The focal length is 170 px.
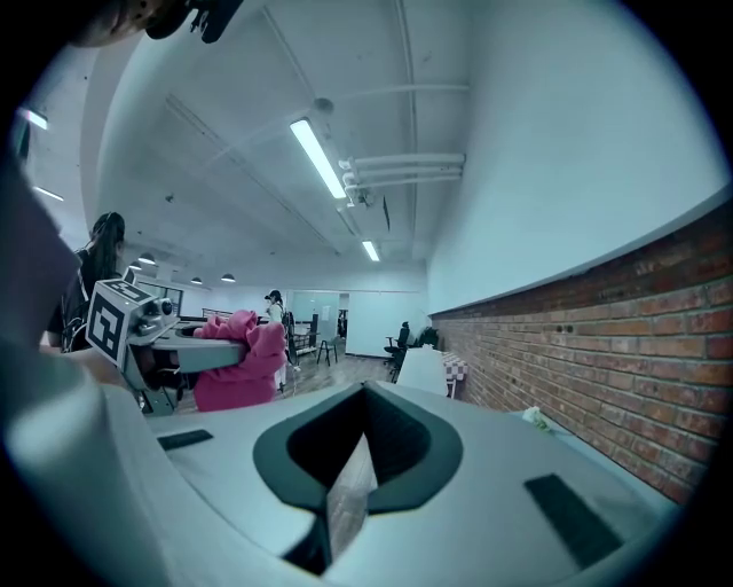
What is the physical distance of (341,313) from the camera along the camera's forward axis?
554.7cm

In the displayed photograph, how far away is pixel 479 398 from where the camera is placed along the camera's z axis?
4.208ft

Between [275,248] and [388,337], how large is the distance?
4.452m

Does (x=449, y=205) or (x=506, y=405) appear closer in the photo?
(x=506, y=405)

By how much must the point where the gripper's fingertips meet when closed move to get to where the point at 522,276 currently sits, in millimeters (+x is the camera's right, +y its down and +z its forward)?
(811, -126, 596)

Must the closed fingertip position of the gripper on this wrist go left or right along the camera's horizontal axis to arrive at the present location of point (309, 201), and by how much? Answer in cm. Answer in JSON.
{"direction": "left", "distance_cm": 103.8}

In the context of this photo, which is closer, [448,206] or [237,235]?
[448,206]

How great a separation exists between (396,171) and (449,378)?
2.328 meters

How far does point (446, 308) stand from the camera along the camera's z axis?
97.04 inches

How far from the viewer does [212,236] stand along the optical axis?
396.4cm

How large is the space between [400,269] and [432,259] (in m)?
1.405

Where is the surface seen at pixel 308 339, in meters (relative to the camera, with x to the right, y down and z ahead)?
(-1.826, 1.553, 5.197)

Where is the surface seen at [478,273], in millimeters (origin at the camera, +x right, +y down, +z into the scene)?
(947, -149, 1303)

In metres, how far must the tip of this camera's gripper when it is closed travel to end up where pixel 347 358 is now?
5.122

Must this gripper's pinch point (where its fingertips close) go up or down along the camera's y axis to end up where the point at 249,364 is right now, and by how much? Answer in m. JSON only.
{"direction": "down", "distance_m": 0.027}

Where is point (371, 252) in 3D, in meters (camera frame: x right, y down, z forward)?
(0.129, -0.911, 4.031)

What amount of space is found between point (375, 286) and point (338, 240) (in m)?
1.719

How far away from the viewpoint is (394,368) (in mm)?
3846

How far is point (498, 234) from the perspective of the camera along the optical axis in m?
0.923

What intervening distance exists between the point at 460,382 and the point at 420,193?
2665mm

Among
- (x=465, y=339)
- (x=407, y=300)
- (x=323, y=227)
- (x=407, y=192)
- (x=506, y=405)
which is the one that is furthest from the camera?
(x=407, y=300)

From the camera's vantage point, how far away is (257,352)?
0.539ft

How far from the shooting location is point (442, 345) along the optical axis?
3099 mm

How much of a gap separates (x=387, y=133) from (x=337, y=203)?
3.766ft

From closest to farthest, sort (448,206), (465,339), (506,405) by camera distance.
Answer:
(506,405) < (465,339) < (448,206)

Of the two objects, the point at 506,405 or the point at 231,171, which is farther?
the point at 231,171

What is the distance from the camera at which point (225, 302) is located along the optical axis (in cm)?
560.7
